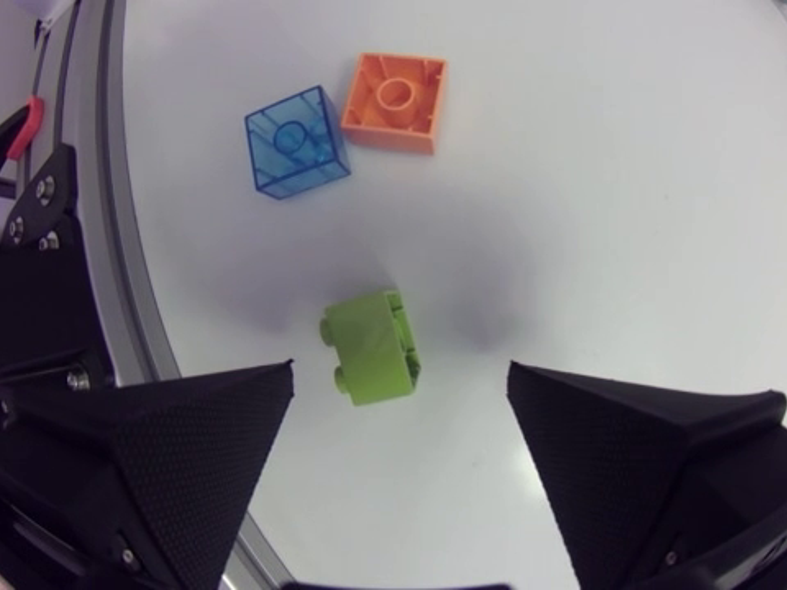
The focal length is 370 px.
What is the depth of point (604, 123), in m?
0.129
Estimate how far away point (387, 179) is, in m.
0.138
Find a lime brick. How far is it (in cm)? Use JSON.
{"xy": [373, 346], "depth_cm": 10.7}
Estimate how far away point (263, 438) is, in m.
0.086
